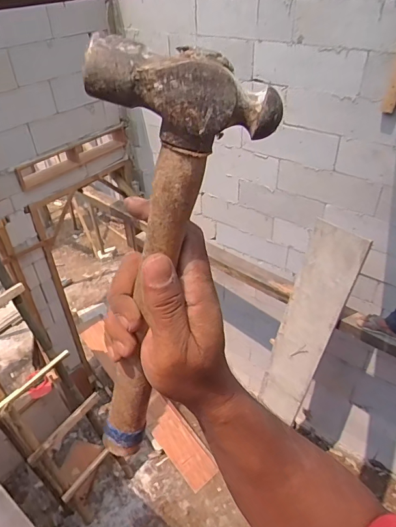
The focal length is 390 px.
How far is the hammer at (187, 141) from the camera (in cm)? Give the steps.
Edge pixels: (107, 34), (131, 454)
Actual span across the view ≈ 29.8 cm
Apparent span = √((131 - 107)² + (454 - 34)²) = 421 px
Depth = focal length × actual span / apparent span = 390 × 29.8 / 421 = 27.6 cm
